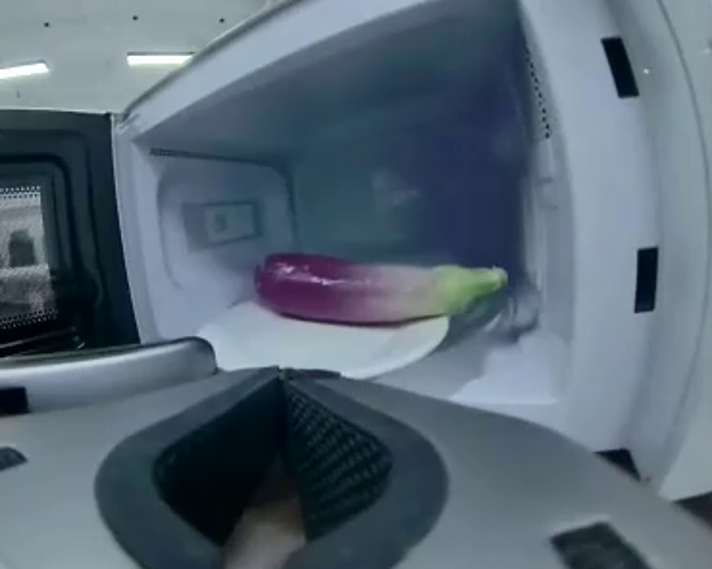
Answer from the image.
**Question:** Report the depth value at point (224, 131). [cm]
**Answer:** 20.6

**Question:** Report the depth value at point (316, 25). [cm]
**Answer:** 10.2

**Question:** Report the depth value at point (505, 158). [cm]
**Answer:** 20.2

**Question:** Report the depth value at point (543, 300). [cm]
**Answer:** 16.7

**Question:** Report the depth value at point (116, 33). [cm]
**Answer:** 177.2

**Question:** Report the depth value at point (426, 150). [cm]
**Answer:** 32.2

